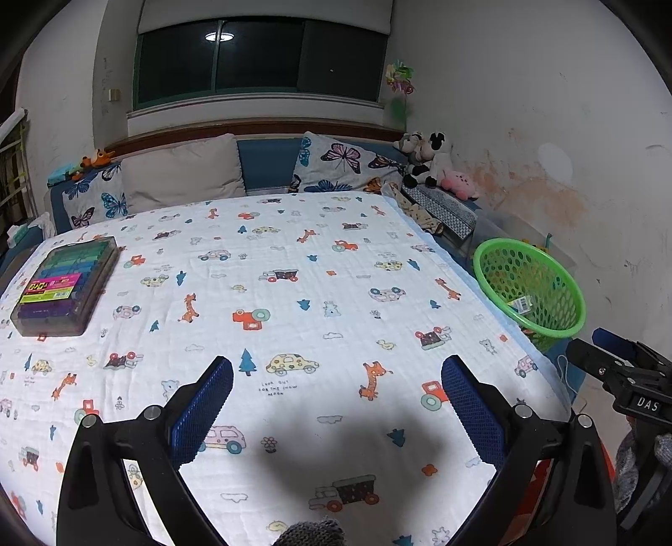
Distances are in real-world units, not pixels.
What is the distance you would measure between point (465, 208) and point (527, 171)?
37.3 centimetres

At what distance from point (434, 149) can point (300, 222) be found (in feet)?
3.742

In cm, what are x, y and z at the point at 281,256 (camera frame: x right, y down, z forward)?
(-8.3, -4.6, 39.5)

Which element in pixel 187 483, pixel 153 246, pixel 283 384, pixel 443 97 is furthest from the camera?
pixel 443 97

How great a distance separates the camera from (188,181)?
93.2cm

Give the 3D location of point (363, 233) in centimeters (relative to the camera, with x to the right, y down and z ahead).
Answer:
(5.5, -10.0, 48.6)

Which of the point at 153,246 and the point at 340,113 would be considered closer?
the point at 153,246

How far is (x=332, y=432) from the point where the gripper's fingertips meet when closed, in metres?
0.116

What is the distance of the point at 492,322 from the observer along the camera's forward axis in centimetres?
32.9

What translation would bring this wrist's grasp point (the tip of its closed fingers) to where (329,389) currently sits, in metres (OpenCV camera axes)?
(-0.005, 0.065, 0.103)

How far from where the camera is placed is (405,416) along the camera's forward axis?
21.7 centimetres

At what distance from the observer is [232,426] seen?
19.0cm

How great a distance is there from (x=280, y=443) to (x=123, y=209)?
1.247 metres

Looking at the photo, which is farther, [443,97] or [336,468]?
[443,97]

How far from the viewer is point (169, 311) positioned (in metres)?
0.281

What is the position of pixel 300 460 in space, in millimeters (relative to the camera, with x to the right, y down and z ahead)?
(-28, 143, 177)

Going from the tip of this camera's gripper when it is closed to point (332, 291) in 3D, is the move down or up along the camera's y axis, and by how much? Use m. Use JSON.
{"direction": "up", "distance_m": 0.027}

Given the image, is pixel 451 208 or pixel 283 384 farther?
pixel 451 208

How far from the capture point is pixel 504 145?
923mm

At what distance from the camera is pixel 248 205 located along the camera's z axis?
1.759 feet

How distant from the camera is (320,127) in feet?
4.562

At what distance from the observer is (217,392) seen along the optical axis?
0.294ft

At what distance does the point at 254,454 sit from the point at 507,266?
60.1cm

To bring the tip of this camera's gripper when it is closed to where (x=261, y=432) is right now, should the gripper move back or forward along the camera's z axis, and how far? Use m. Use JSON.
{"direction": "forward", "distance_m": 0.060}

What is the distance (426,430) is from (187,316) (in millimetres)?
294

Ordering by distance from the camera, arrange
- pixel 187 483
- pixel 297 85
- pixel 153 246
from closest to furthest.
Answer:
pixel 187 483 → pixel 153 246 → pixel 297 85

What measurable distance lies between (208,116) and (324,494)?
6.801 ft
